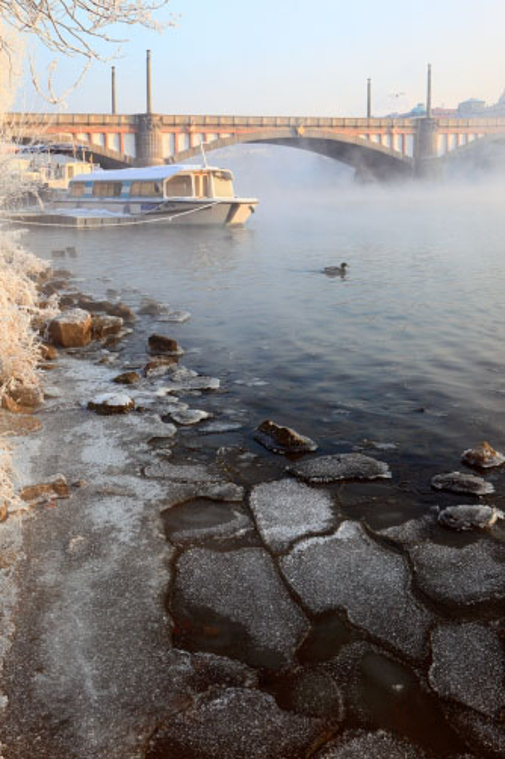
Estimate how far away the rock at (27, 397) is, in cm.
703.5
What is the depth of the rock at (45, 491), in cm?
499.2
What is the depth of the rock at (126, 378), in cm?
822.7
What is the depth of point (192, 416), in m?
7.07
